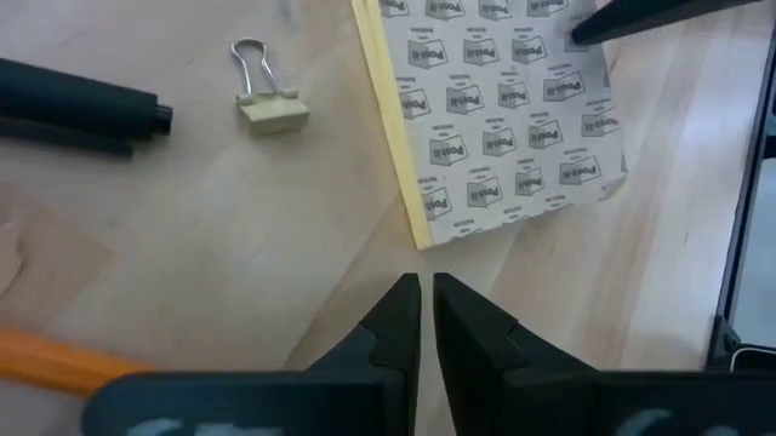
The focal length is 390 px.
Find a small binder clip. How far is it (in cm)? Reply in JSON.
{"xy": [275, 113], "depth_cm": 9.8}
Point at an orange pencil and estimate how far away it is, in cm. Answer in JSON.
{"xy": [52, 365], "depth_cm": 7.3}
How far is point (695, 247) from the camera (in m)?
0.22
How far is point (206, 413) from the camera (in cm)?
3.6
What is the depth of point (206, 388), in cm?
3.5
